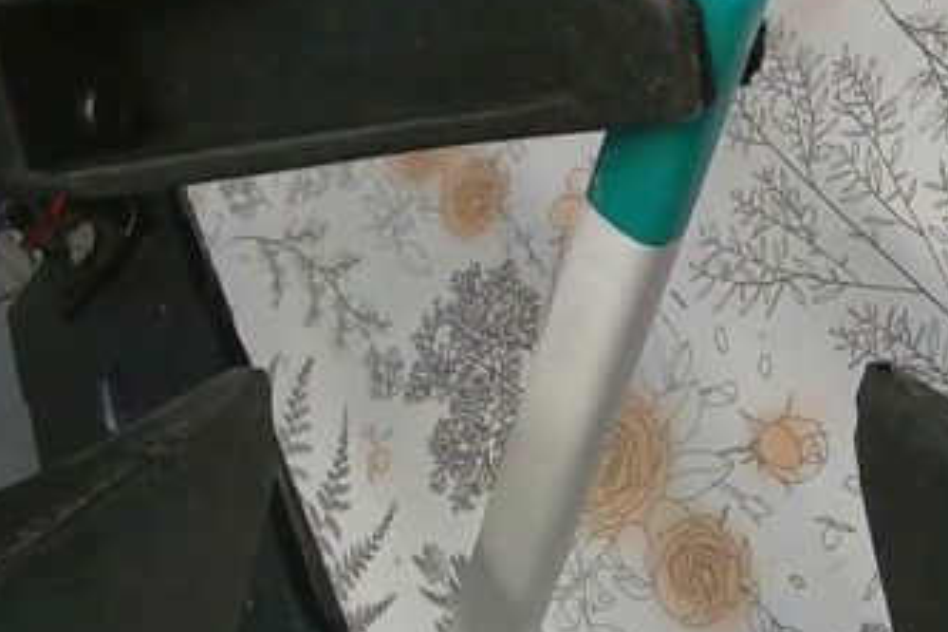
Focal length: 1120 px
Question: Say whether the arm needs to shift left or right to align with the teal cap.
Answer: Should be right.

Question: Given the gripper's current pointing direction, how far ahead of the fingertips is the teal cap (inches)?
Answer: Estimated 0.2 inches.

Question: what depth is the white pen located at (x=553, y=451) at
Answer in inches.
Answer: Depth: 5.5 inches.

